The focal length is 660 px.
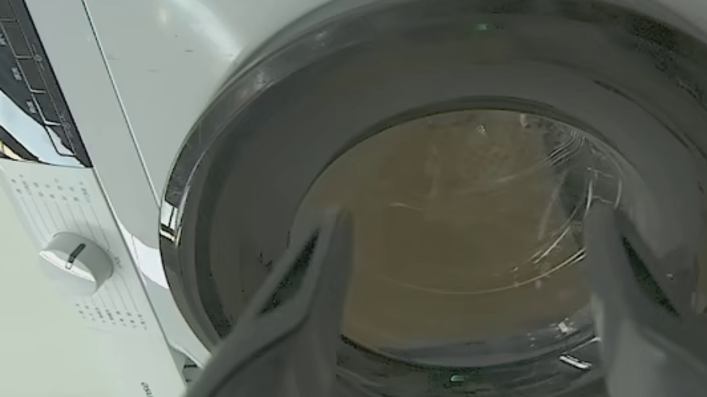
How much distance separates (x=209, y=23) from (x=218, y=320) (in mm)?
239

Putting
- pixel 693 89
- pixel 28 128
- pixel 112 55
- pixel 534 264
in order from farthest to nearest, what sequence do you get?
pixel 534 264
pixel 28 128
pixel 112 55
pixel 693 89

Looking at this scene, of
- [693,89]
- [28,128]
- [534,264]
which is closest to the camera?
[693,89]

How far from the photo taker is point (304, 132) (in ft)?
1.45

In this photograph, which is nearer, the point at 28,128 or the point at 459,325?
the point at 28,128

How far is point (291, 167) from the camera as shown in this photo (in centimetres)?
46.8

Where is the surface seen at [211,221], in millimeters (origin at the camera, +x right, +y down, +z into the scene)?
(-99, 15, 488)

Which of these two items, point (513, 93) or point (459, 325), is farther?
point (459, 325)

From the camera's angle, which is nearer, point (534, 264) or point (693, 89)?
point (693, 89)

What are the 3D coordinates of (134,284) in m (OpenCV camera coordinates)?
(-0.182, 0.072, 0.589)

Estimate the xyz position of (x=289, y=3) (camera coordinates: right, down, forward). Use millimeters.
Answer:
(-40, -123, 418)

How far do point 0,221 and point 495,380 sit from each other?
1.05 m

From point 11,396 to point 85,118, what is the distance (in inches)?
56.22

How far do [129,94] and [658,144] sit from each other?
363 millimetres

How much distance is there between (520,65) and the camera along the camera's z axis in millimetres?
390

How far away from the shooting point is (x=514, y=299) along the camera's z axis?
62.0cm

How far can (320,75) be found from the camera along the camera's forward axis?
0.40m

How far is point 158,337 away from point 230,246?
169 millimetres

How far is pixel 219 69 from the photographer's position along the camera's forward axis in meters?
0.45

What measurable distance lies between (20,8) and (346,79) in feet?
0.70

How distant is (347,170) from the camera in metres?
0.49

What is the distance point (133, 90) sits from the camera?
47.0 cm

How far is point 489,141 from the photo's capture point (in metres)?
0.51
